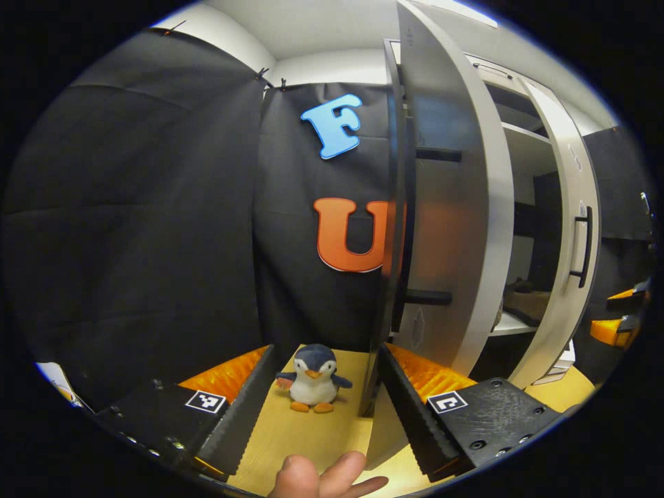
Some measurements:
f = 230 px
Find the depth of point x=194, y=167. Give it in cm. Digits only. 54.5
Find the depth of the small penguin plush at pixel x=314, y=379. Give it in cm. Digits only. 37.5
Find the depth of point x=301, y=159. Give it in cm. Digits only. 77.0
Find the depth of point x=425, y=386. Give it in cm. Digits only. 8.1
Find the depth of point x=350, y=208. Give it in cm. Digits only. 76.5
